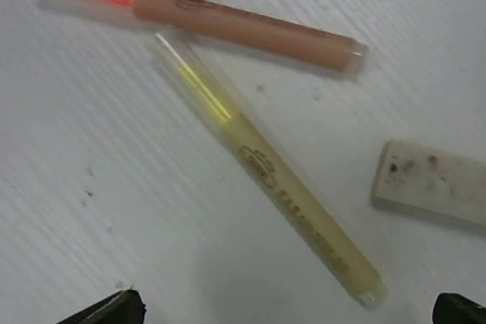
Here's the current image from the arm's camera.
gripper-closest of the grey eraser and the yellow highlighter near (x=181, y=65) ... grey eraser
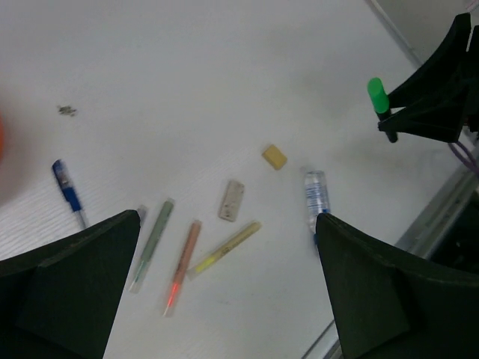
gripper-closest of the orange pen near (x=195, y=228) and the blue pen near (x=58, y=167) ... orange pen
